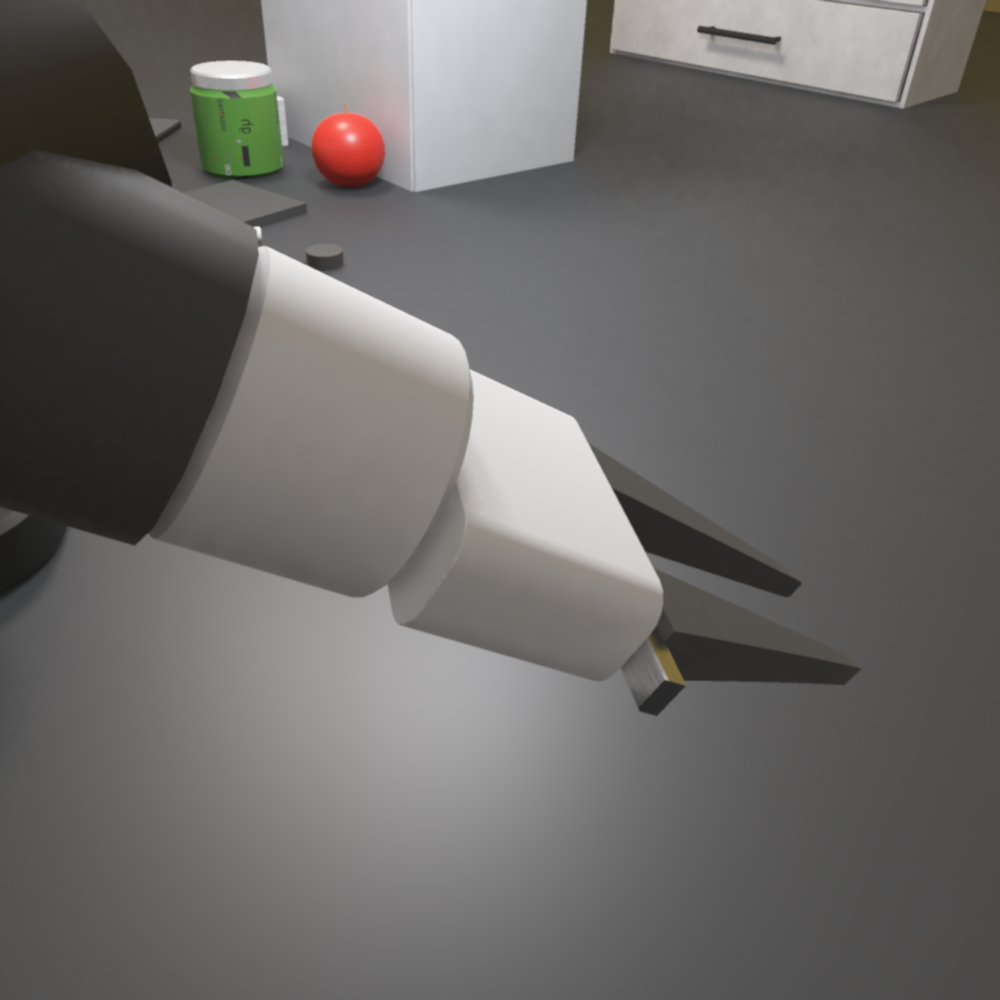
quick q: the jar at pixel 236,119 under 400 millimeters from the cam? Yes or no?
No
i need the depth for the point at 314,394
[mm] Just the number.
156
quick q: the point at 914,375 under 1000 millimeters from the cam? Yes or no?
Yes
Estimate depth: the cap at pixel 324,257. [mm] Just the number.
725
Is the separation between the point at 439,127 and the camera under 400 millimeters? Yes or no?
No
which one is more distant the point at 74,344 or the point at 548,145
point at 548,145
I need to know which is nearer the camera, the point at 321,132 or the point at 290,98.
point at 321,132
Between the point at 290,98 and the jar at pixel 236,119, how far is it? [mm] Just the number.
177
